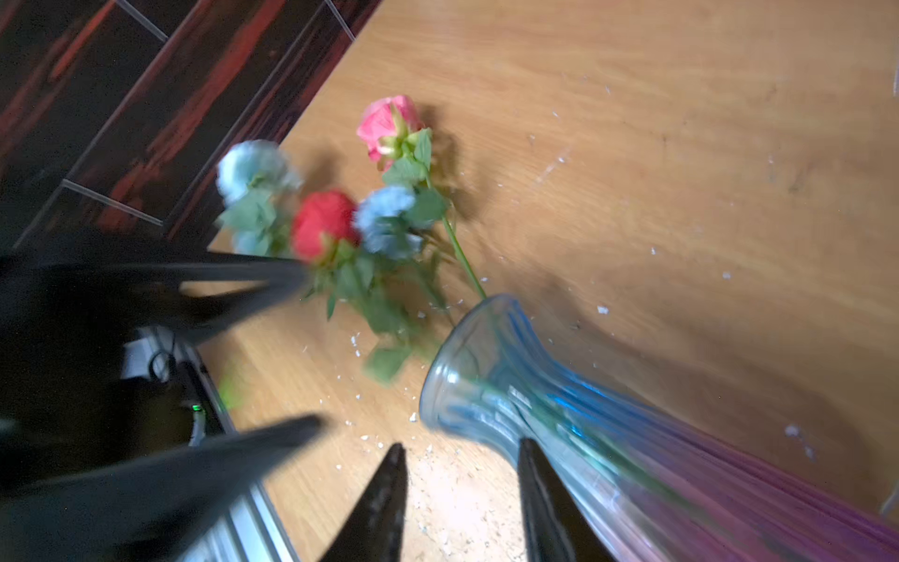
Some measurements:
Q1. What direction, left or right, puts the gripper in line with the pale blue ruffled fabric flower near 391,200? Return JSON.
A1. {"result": "left"}

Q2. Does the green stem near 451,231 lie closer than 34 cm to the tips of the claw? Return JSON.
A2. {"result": true}

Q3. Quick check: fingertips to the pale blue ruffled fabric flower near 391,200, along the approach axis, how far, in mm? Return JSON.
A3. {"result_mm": 219}

